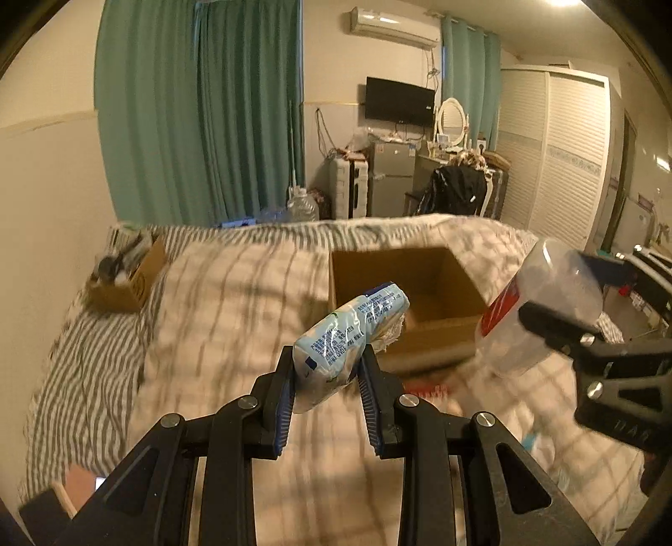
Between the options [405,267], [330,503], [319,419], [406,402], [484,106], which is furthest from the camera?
[484,106]

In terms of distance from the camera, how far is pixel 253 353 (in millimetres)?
287

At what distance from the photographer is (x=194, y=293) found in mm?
377

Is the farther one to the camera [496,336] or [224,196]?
[224,196]

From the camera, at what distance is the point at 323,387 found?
0.094 m

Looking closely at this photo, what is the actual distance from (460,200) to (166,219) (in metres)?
1.769

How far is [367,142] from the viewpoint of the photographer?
82.81 inches

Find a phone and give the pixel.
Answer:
(99, 481)

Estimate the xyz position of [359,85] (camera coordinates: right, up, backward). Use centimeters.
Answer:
(23.2, 175.0, -193.7)

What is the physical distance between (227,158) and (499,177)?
107.90 inches

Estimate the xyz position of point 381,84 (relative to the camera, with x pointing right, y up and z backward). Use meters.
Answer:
(0.435, 1.749, -1.901)

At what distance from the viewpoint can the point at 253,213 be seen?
2.407 meters

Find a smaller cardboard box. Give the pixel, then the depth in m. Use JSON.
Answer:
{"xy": [127, 289], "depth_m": 0.424}

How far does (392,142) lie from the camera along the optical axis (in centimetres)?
197.2

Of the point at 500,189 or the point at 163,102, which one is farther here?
the point at 500,189

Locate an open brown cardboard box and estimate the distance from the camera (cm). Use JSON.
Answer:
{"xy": [436, 335], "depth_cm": 30.1}

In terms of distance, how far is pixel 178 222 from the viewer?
1.420 metres

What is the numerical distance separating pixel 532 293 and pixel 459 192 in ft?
5.204

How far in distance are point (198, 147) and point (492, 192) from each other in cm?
291.8

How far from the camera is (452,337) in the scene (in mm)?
306

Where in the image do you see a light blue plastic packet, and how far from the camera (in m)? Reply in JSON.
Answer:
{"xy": [351, 335], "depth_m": 0.102}
